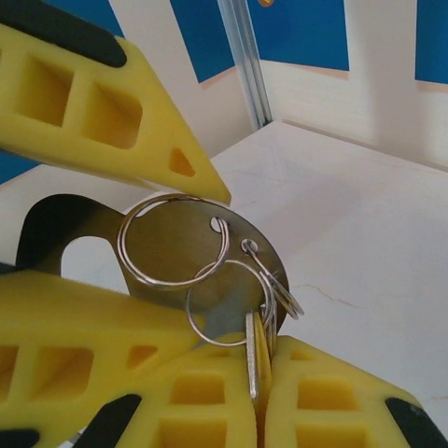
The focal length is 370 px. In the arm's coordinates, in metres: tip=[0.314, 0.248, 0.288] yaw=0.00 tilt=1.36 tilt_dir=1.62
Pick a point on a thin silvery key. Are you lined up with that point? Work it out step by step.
Thin silvery key: pixel (254, 358)
Going straight down, the gripper lands at: (262, 355)
Offset right in the picture ≈ 0.002 m
Offset up in the picture ≈ -0.011 m
Picture right, in the arm's axes = (cos(yaw), sin(yaw)) = (cos(0.00), sin(0.00)) = (1.000, 0.000)
Picture up, in the arm's axes = (-sin(yaw), cos(yaw)) = (0.000, 1.000)
Move = offset right × picture right + offset up × picture up = 0.002 × (1.000, 0.000) + (-0.011) × (0.000, 1.000) = (0.002, -0.011) m
Target = tip + move = (0.314, 0.248) + (0.002, -0.011) = (0.316, 0.237) m
Distance to move = √(0.002² + (-0.011)²) = 0.011 m
Lined up (within 0.02 m)? 0.011 < 0.02, so yes
